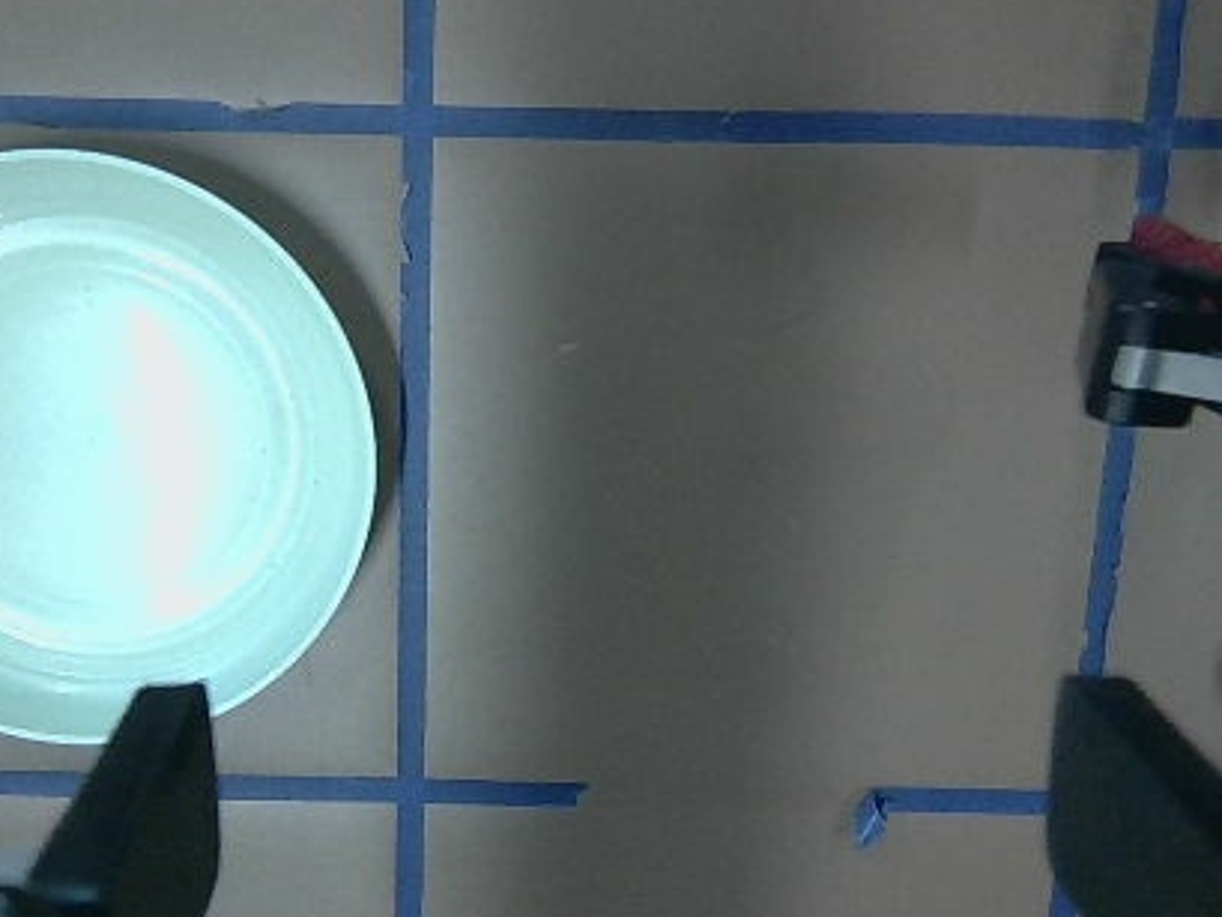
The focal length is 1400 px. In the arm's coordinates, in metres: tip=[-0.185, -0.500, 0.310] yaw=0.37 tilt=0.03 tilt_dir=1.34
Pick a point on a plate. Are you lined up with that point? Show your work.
Plate: at (70, 455)
Where the gripper would land: (571, 329)
Offset right in the picture ≈ -0.169 m
Offset up in the picture ≈ -0.040 m
Picture right, in the arm's axes = (cos(yaw), sin(yaw)) = (cos(0.37), sin(0.37)) = (0.932, 0.362)
Picture up, in the arm's axes = (-sin(yaw), cos(yaw)) = (-0.362, 0.932)
Move = offset right * picture right + offset up * picture up = -0.169 * (0.932, 0.362) + (-0.040) * (-0.362, 0.932) = (-0.143, -0.098) m
Goal = tip + move = (-0.185, -0.500) + (-0.143, -0.098) = (-0.328, -0.598) m
Length of the move = sqrt((-0.143)^2 + (-0.098)^2) = 0.173 m
Lined up (within 0.02 m)? 0.173 >= 0.02, so no
